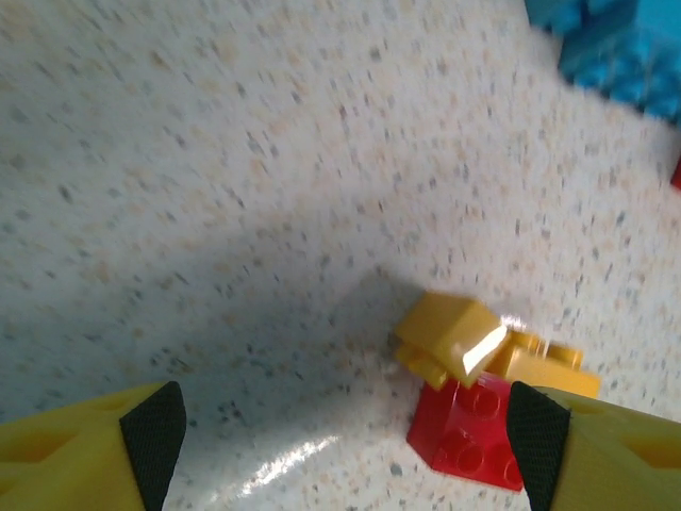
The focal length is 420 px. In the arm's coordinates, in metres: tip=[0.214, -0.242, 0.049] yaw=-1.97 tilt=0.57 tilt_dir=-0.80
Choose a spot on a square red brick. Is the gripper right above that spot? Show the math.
Square red brick: pixel (468, 434)
Going straight down, the gripper lands at: (316, 369)
Gap right in the picture ≈ 0.042 m
Gap up in the picture ≈ -0.017 m
Picture right, in the arm's axes = (cos(yaw), sin(yaw)) = (cos(-1.97), sin(-1.97)) = (-0.389, -0.921)
Picture up, in the arm's axes = (-sin(yaw), cos(yaw)) = (0.921, -0.389)
Move = gap right × picture right + gap up × picture up = 0.042 × (-0.389, -0.921) + (-0.017) × (0.921, -0.389) = (-0.032, -0.032) m
Goal = tip + move = (0.214, -0.242) + (-0.032, -0.032) = (0.182, -0.274) m
Distance to move = √((-0.032)² + (-0.032)²) = 0.045 m
Lined up (within 0.02 m)? 0.045 ≥ 0.02, so no
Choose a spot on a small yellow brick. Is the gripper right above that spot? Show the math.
Small yellow brick: pixel (452, 335)
Going straight down, the gripper lands at: (316, 369)
Gap right in the picture ≈ 0.030 m
Gap up in the picture ≈ 0.014 m
Picture right, in the arm's axes = (cos(yaw), sin(yaw)) = (cos(-1.97), sin(-1.97)) = (-0.389, -0.921)
Picture up, in the arm's axes = (-sin(yaw), cos(yaw)) = (0.921, -0.389)
Move = gap right × picture right + gap up × picture up = 0.030 × (-0.389, -0.921) + 0.014 × (0.921, -0.389) = (0.001, -0.033) m
Goal = tip + move = (0.214, -0.242) + (0.001, -0.033) = (0.215, -0.275) m
Distance to move = √(0.001² + (-0.033)²) = 0.033 m
Lined up (within 0.02 m)? 0.033 ≥ 0.02, so no
